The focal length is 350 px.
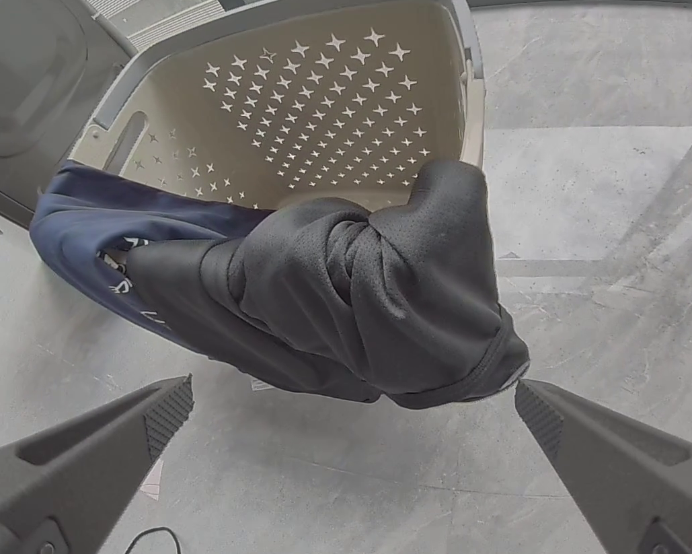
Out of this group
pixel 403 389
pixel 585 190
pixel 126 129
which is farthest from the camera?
pixel 585 190

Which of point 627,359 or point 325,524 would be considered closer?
point 627,359

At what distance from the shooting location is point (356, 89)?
0.35m

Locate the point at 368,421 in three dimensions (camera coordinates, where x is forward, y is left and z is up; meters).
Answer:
(0.477, -0.030, -0.200)

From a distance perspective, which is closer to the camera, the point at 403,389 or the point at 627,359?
the point at 403,389

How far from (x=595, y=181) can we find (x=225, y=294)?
55.2 cm

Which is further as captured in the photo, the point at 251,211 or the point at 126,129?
the point at 251,211

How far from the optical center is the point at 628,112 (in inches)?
18.39

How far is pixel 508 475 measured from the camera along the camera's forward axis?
398 mm

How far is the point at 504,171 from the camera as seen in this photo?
1.709ft

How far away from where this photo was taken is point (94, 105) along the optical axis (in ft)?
1.64

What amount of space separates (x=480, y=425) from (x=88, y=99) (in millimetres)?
811

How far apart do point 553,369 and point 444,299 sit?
371 millimetres

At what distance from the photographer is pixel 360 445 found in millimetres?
469

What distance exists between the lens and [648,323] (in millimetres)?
384

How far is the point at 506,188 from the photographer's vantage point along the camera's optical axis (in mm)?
512

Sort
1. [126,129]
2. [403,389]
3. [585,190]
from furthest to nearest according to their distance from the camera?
[585,190] > [126,129] > [403,389]

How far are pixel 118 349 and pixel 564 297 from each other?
82.4cm

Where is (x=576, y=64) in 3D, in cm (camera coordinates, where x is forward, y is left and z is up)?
(52.6, -46.4, 39.8)

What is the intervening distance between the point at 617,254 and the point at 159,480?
82.1 centimetres

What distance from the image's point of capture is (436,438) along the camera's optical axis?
441 mm

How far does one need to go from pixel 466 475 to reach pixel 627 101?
0.66 m

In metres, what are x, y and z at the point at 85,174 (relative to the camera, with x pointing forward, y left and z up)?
(0.300, 0.272, 0.096)
